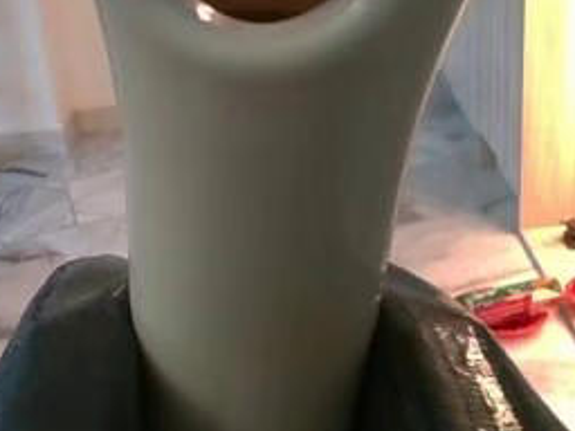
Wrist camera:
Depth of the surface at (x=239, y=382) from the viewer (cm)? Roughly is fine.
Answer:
7
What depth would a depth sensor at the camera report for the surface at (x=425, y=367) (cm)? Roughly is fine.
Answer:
8
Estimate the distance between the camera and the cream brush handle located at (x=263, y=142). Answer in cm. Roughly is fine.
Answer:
6
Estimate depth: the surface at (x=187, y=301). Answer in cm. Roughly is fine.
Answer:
7
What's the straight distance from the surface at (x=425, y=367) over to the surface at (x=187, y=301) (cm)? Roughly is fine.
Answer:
2
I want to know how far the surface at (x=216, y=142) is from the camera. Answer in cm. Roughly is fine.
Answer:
6
